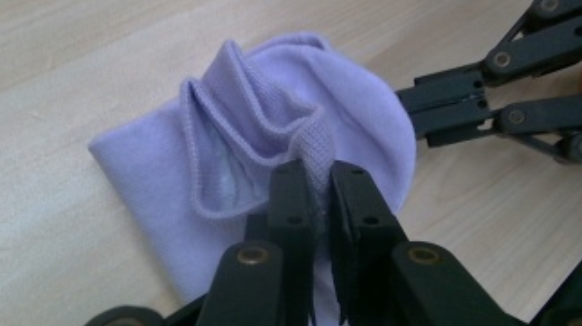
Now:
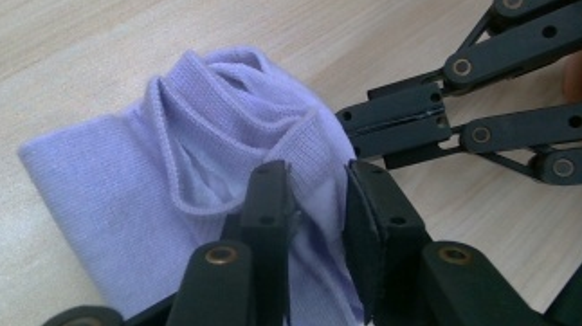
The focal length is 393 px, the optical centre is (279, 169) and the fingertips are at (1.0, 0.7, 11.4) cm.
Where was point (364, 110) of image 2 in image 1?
[412, 94]
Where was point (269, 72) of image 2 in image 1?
[332, 55]
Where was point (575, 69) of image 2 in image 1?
out of view
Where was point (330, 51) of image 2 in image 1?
[378, 43]
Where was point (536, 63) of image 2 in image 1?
[565, 60]
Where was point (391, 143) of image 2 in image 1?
[435, 122]
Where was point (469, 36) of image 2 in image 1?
[507, 34]
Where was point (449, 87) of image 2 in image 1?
[488, 77]
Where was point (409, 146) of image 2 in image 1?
[452, 125]
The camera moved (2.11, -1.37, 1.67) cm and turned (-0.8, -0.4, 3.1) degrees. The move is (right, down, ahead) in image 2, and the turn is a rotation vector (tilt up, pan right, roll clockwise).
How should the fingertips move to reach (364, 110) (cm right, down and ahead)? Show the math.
Match in image 1: (412, 94)
Lens distortion: small
With the camera's turn undone = (412, 94) rotated by (0.8, 0.4, -3.1) degrees = (411, 81)
Disparity in x = 411 - 364 = 47 px
Pixels from centre = 411 - 279 = 132 px
Depth = (focal length × move right - pixels from centre × move ahead) / disparity = (393 × 2.11 - 132 × 1.67) / 47 = (829.23 - 220.44) / 47 = 608.79 / 47 = 13.0 cm
Right of the camera = (x - centre x) × depth / focal length = (364 - 279) × 13.0 / 393 = 2.8 cm
Down from the camera = (y - centre y) × depth / focal length = (110 - 169) × 13.0 / 393 = -2.0 cm
From the fingertips = (right, down, depth) - fingertips = (2.8, -2.0, 13.0) - (1.0, 0.7, 11.4) = (1.8, -2.7, 1.6) cm
Is that point where the fingertips would close? no
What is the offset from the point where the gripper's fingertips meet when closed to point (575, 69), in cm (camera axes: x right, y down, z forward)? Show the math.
Match in image 1: out of view, so can't triangulate
Estimated depth ≈ 14.0 cm
Right of the camera ≈ 10.7 cm
Down from the camera ≈ -3.6 cm
From the fingertips = (right, down, depth) - fingertips = (10.7, -3.6, 14.0) - (1.0, 0.7, 11.4) = (9.7, -4.3, 2.6) cm
Is that point where the fingertips would close? no
